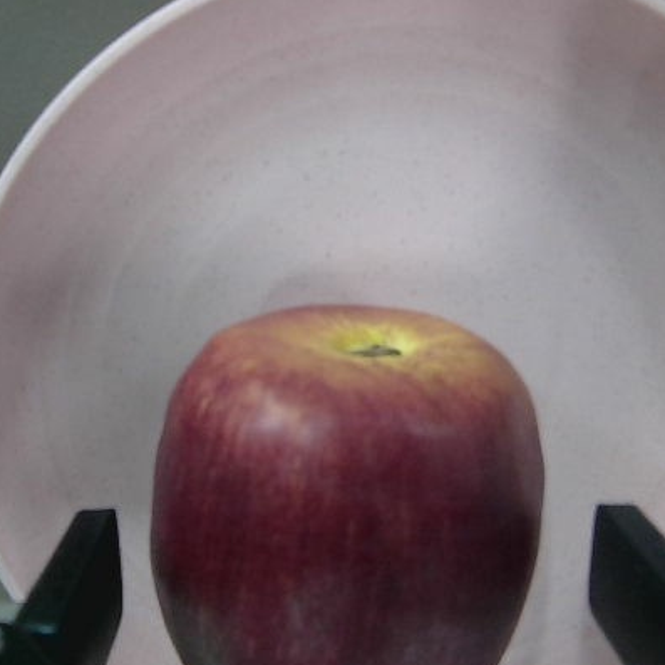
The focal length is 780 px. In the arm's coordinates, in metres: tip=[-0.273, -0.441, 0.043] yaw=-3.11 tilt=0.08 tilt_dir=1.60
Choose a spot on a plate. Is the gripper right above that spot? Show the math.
Plate: pixel (489, 136)
Going straight down, the gripper lands at: (353, 528)
Gap right in the image: about 0.030 m
Gap up in the image: about 0.075 m
Image right, in the arm's axes = (cos(yaw), sin(yaw)) = (cos(-3.11), sin(-3.11)) = (-1.000, -0.032)
Image up, in the arm's axes = (-sin(yaw), cos(yaw)) = (0.032, -1.000)
Move = gap right * image right + gap up * image up = 0.030 * (-1.000, -0.032) + 0.075 * (0.032, -1.000) = (-0.028, -0.076) m
Goal = tip + move = (-0.273, -0.441) + (-0.028, -0.076) = (-0.301, -0.517) m
Length of the move = sqrt((-0.028)^2 + (-0.076)^2) = 0.081 m
Lined up (within 0.02 m)? 0.081 >= 0.02, so no
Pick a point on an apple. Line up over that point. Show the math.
Apple: pixel (347, 479)
Going straight down, the gripper lands at: (353, 528)
Gap right in the image: about -0.002 m
Gap up in the image: about 0.026 m
Image right, in the arm's axes = (cos(yaw), sin(yaw)) = (cos(-3.11), sin(-3.11)) = (-1.000, -0.032)
Image up, in the arm's axes = (-sin(yaw), cos(yaw)) = (0.032, -1.000)
Move = gap right * image right + gap up * image up = -0.002 * (-1.000, -0.032) + 0.026 * (0.032, -1.000) = (0.003, -0.026) m
Goal = tip + move = (-0.273, -0.441) + (0.003, -0.026) = (-0.270, -0.467) m
Length of the move = sqrt(0.003^2 + (-0.026)^2) = 0.026 m
Lined up already (within 0.02 m)? 0.026 >= 0.02, so no
